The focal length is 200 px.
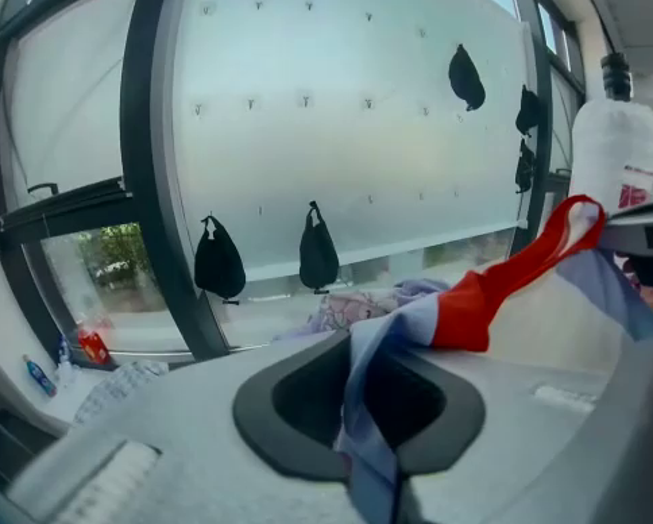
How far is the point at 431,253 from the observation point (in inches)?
34.45

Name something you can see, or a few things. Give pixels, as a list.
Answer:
- red collar [509,282]
- blue fabric [373,427]

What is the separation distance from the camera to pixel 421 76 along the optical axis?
468 millimetres

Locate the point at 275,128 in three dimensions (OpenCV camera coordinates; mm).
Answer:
(-148, -360, 486)

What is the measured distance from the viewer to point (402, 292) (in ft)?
0.94

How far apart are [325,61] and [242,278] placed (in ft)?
2.32

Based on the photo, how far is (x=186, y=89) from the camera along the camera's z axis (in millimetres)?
383

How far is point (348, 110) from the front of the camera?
0.49 meters

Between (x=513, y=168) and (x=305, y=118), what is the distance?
3.429ft

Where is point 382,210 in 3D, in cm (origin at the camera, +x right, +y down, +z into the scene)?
(19.1, -17.7, 66.5)

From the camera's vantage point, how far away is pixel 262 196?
0.56m

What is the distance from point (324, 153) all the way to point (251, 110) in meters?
0.24

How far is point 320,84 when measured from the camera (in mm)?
447

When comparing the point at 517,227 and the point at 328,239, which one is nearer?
the point at 328,239

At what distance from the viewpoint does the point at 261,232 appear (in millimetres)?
612

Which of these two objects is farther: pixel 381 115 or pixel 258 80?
pixel 381 115

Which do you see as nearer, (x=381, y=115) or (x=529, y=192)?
(x=381, y=115)

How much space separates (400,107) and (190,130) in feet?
2.08
